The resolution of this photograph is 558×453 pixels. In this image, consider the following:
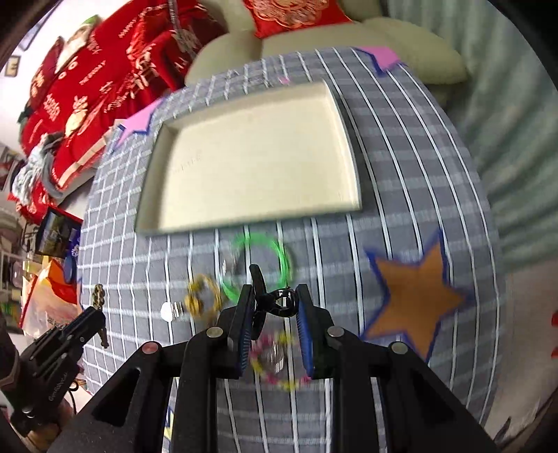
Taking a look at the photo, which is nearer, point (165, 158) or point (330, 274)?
point (330, 274)

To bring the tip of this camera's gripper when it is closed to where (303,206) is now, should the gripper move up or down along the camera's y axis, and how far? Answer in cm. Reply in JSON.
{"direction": "up", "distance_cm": 7.2}

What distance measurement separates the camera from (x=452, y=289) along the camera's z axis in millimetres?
175

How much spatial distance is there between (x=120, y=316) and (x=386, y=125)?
0.51 m

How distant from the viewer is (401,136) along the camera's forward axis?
9.22 inches

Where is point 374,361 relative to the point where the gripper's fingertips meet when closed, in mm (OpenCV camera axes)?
(34, 6, -70)

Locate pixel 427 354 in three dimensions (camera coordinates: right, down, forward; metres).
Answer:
(0.170, 0.129, 0.164)

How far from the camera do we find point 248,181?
263 mm

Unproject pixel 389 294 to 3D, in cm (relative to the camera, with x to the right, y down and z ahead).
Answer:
(12.0, 5.9, 19.5)

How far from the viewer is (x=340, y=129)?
0.780 feet

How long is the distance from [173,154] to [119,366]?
1.256ft

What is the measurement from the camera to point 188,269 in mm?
256

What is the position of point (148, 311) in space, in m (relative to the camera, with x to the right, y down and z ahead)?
(-0.178, 0.105, 0.257)

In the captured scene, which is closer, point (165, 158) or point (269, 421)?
point (269, 421)

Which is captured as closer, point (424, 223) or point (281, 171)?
point (424, 223)

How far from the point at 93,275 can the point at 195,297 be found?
0.891 feet

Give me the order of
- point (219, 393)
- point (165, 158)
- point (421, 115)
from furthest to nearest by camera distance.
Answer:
point (165, 158) > point (421, 115) > point (219, 393)

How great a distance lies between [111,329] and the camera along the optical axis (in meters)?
0.27

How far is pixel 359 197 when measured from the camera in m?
0.19

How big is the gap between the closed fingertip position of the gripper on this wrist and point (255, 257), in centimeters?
11.3

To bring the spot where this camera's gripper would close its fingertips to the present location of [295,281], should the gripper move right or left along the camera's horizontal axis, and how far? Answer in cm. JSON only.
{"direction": "right", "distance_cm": 2.2}

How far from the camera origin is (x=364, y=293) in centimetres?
20.2

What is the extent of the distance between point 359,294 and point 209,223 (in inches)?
7.25

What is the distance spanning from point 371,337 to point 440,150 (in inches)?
10.35

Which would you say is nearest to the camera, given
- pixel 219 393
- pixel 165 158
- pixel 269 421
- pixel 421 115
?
pixel 269 421

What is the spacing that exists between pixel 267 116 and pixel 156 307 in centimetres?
32.0

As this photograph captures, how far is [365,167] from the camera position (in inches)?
9.23
